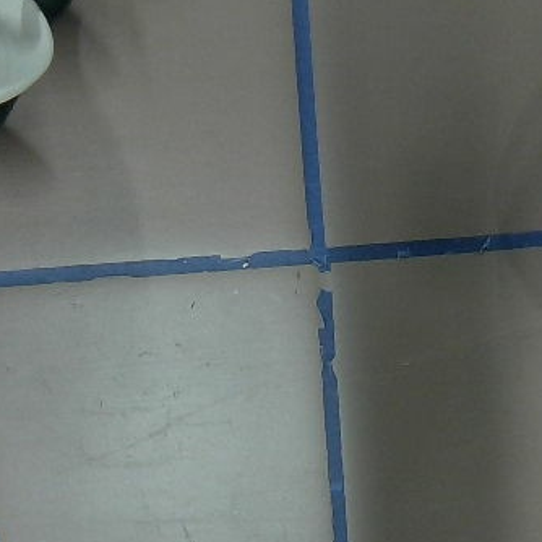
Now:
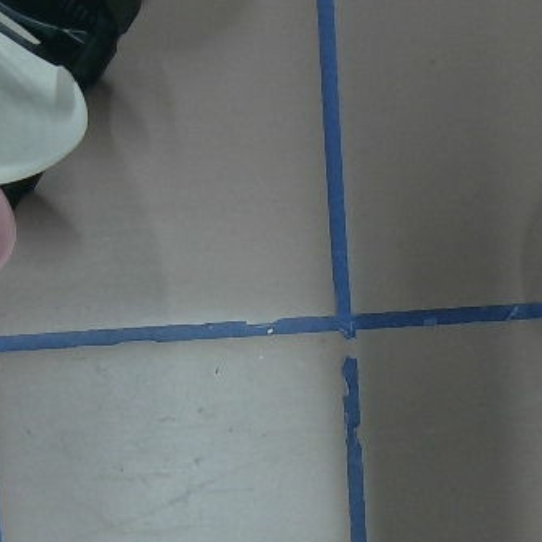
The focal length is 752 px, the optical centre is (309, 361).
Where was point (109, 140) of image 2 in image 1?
[79, 73]
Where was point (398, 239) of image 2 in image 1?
[371, 170]
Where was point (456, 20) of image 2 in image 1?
out of view
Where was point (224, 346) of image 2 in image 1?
[200, 280]
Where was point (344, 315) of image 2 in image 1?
[318, 248]
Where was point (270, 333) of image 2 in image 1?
[245, 267]
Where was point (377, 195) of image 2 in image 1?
[350, 125]
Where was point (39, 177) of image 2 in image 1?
[7, 110]
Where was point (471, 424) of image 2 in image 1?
[445, 355]
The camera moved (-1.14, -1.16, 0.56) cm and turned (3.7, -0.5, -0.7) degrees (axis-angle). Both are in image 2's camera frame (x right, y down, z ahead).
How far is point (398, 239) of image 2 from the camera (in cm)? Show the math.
In image 1: (371, 170)
Lens distortion: small
With the camera's turn undone = (371, 170) rotated by (-3.7, 0.5, 0.7) degrees = (379, 222)
Disparity in x = 379 - 398 = -19 px
Pixels from centre = 379 - 309 = 70 px
Depth = (focal length × move right - pixels from centre × move ahead) / disparity = (752 × (-1.14) - 70 × 0.56) / (-19) = (-857.28 - 39.2) / (-19) = -896.48 / (-19) = 47.2 cm
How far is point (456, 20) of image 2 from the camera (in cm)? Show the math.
In image 1: out of view, so can't triangulate
Depth ≈ 44.4 cm
